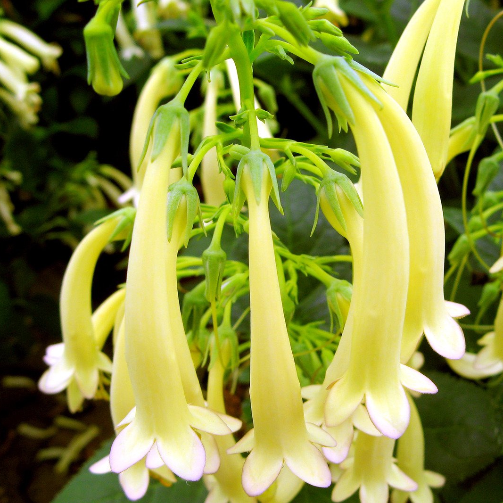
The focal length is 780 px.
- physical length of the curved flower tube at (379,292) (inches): 1.7
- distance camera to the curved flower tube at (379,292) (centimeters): 9.9
